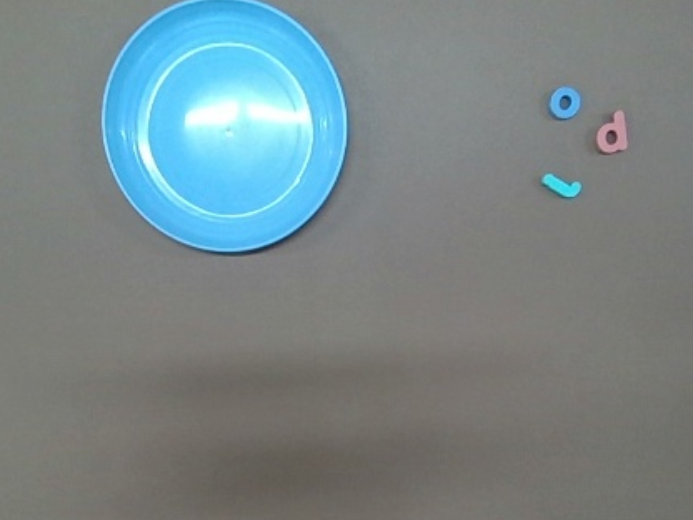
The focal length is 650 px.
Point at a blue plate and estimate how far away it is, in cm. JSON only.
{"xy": [225, 105], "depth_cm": 53.3}
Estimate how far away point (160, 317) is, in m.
0.574
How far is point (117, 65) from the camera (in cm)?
50.7
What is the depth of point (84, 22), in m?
0.523
